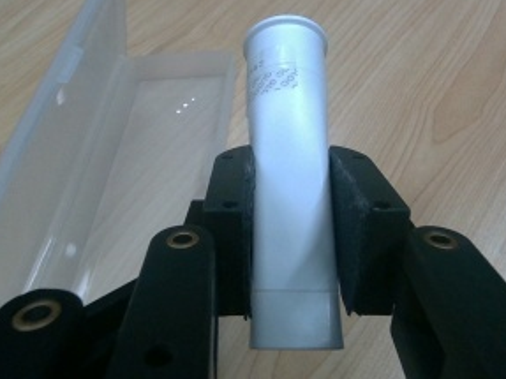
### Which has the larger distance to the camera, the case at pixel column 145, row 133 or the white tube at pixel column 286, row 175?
the case

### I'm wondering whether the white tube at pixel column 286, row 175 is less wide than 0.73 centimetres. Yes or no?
no

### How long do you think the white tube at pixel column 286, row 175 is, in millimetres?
approx. 76 millimetres

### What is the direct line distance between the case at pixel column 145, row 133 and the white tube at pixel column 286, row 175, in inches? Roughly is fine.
approx. 7 inches

